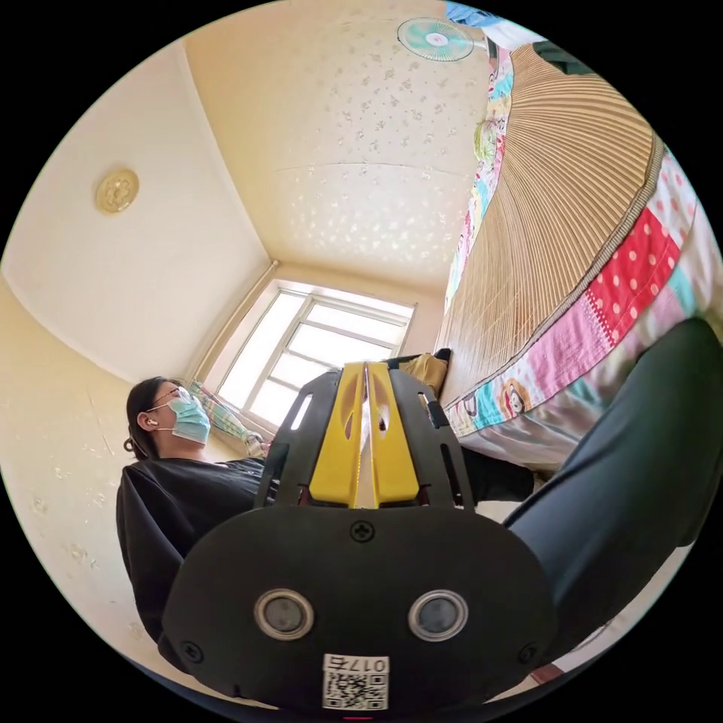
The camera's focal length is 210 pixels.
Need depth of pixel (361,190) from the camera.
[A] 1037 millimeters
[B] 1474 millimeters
[B] 1474 millimeters
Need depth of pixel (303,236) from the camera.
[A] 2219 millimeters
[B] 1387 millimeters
[A] 2219 millimeters
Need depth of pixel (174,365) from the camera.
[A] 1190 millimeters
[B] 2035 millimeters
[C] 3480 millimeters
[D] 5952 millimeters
[B] 2035 millimeters
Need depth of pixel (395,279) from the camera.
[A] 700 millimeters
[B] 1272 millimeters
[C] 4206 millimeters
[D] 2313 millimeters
[D] 2313 millimeters
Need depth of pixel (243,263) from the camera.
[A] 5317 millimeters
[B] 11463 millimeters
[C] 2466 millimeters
[C] 2466 millimeters
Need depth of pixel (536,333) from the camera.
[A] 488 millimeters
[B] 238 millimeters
[B] 238 millimeters
